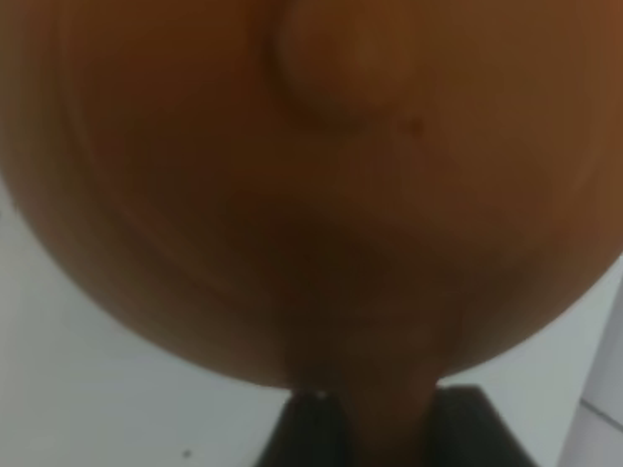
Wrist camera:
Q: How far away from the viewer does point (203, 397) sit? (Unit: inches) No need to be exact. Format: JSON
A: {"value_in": 12}
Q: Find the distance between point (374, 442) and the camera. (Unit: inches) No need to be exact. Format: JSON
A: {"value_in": 4}
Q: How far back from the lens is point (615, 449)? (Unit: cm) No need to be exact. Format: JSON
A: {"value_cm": 61}
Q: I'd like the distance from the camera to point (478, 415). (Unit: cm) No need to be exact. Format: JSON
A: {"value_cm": 11}
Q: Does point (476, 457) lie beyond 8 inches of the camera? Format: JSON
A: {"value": false}
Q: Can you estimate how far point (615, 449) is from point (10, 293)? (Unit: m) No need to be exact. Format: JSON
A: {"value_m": 0.47}
